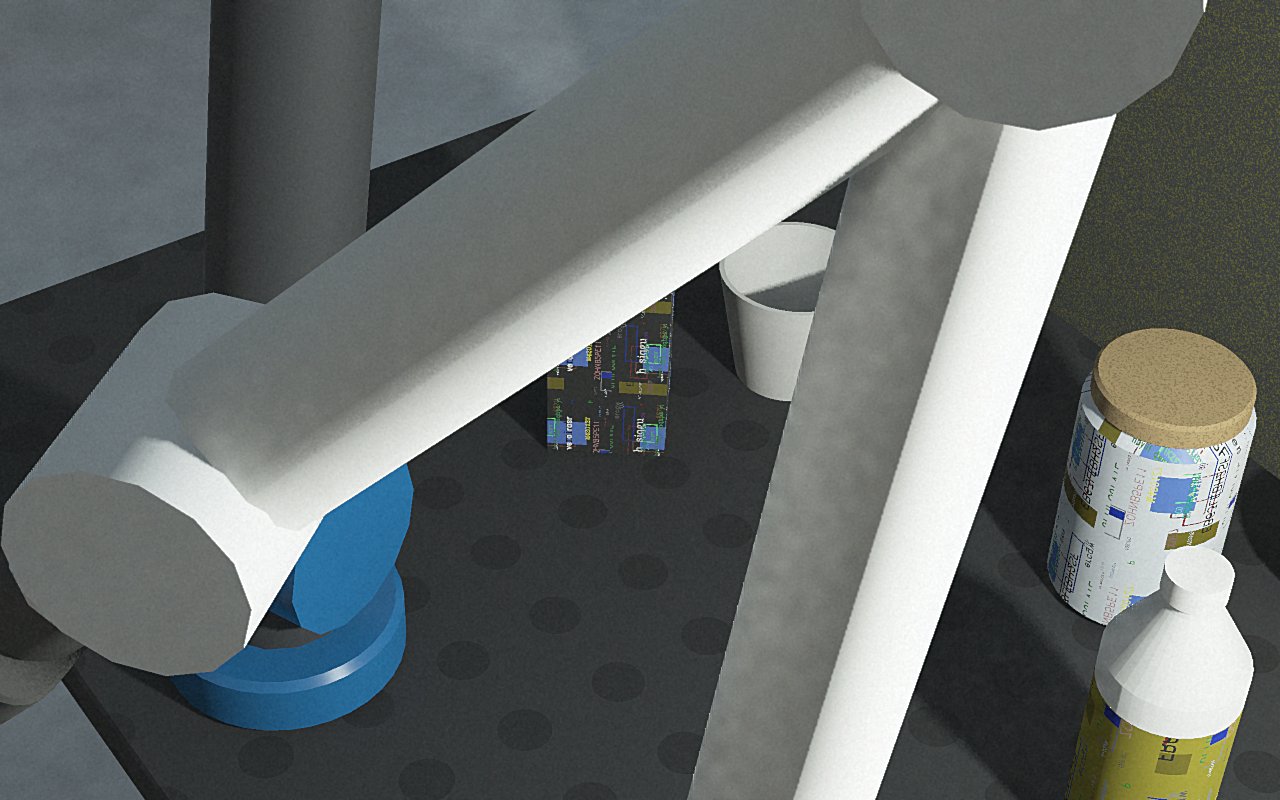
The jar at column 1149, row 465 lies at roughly 111.9 cm from the camera.
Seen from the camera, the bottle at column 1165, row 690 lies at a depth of 99.2 cm.
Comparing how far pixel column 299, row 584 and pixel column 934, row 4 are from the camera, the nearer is pixel column 934, row 4.
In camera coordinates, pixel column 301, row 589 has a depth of 106.2 cm.
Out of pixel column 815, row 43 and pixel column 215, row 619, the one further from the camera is pixel column 215, row 619.
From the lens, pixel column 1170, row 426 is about 110.6 cm away.
